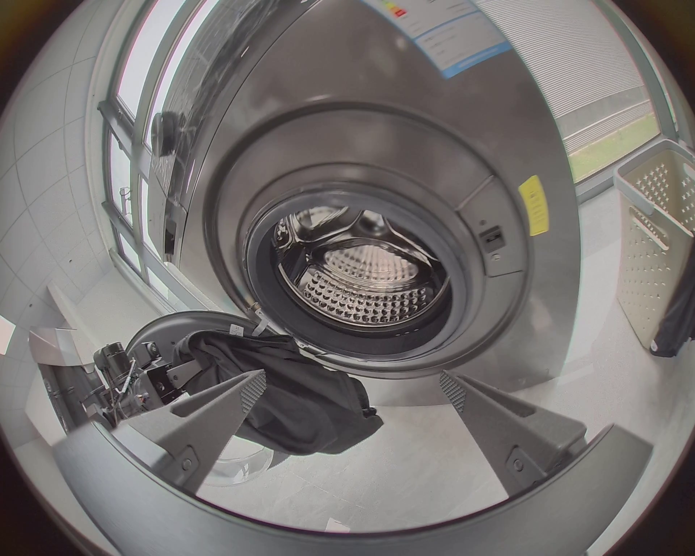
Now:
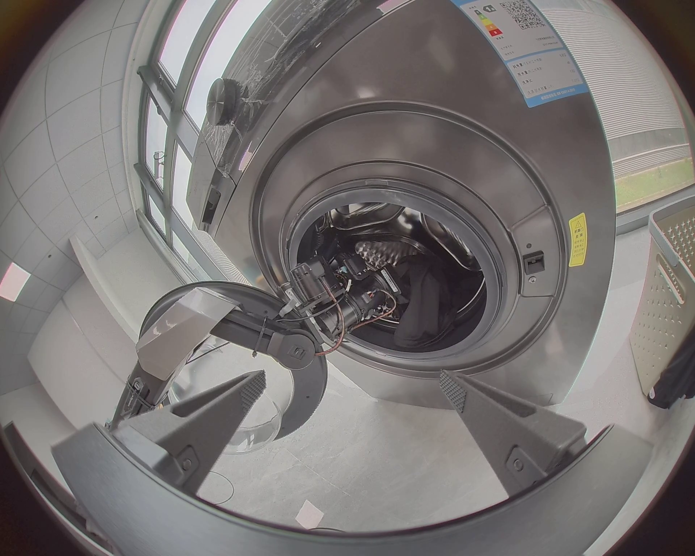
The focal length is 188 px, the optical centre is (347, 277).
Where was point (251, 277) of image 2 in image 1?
[221, 303]
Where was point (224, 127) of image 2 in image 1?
[168, 158]
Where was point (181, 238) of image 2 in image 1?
[157, 273]
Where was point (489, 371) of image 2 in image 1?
[479, 357]
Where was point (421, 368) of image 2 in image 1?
[406, 368]
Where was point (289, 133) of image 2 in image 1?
[224, 153]
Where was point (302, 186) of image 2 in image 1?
[245, 203]
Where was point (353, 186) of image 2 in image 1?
[290, 195]
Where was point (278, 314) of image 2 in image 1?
[251, 335]
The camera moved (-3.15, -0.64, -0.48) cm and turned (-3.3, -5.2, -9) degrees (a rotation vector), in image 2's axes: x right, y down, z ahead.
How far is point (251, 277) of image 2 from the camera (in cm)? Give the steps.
Same point in image 1: (221, 303)
Lens distortion: too large to triangulate
Depth ≈ 39.0 cm
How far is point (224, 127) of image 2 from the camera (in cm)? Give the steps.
Same point in image 1: (168, 158)
Lens distortion: too large to triangulate
Depth ≈ 16.4 cm
